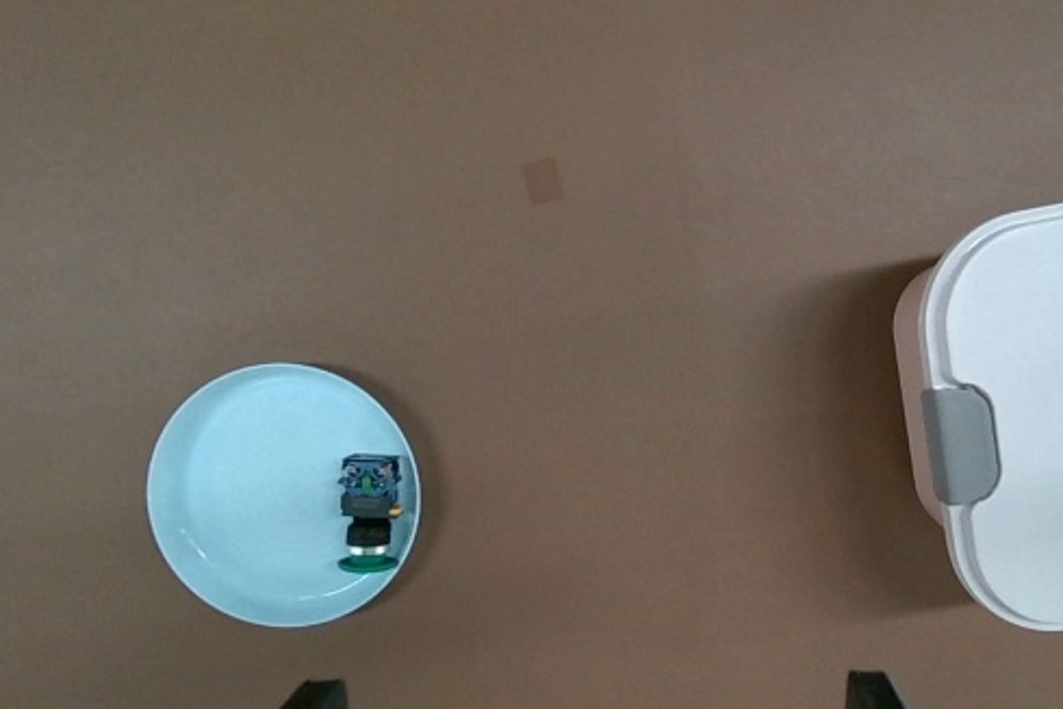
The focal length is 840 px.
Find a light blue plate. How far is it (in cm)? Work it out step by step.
Pixel: (246, 514)
Edge pixels: (284, 365), (284, 625)
Size in pixels = 625 − 365 = 260 px
Actual size ≈ 18.2 cm
Distance from the camera = focal length × actual size / size in pixels = 840 × 18.2 / 260 = 58.8 cm
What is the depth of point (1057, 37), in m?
0.590
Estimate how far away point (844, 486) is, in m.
0.609
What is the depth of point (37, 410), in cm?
57.9
